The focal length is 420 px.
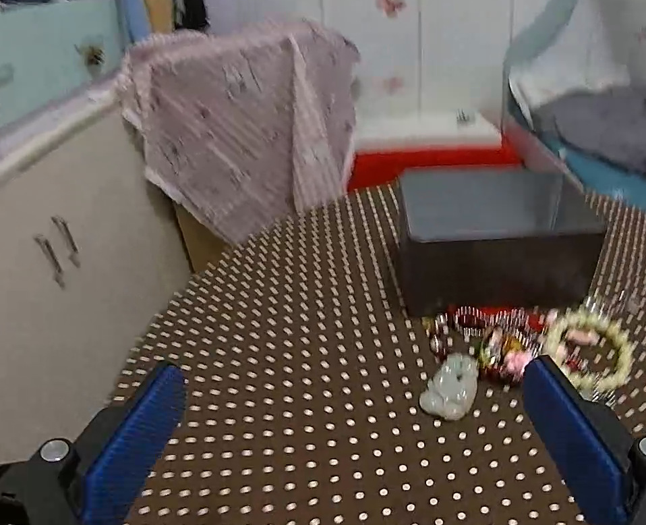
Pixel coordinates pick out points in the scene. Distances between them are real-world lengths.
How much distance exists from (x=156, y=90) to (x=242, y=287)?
2.849ft

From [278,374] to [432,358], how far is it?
3.90 inches

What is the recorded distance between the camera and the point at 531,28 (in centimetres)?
138.2

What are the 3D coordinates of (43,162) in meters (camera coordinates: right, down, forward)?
(-0.543, -0.184, 0.655)

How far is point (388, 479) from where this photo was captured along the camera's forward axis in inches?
7.57

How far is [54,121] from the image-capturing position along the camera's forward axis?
0.780m

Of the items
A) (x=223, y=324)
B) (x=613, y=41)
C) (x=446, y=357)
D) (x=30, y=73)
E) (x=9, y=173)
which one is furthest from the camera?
(x=613, y=41)

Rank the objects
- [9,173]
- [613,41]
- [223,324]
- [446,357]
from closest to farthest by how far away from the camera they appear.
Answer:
[446,357] < [223,324] < [9,173] < [613,41]

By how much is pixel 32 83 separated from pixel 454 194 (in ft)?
2.958

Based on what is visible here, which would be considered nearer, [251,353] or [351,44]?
[251,353]

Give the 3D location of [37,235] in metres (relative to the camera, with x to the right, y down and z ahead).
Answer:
(-0.535, -0.044, 0.644)

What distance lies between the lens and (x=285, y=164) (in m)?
1.043

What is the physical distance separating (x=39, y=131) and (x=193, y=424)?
0.835m

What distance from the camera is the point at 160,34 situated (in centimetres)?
103.2

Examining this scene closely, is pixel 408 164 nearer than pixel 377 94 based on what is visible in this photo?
Yes

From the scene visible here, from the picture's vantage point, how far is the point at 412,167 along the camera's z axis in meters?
1.464

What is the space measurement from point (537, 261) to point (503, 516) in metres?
0.165

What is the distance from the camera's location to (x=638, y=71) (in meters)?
1.393

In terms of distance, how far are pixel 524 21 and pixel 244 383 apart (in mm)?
1793

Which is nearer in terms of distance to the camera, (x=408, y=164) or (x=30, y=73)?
(x=30, y=73)

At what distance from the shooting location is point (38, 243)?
2.129 ft

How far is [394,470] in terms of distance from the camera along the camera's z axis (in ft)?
0.643

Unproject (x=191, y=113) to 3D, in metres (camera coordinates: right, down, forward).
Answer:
(-0.347, -0.384, 1.002)
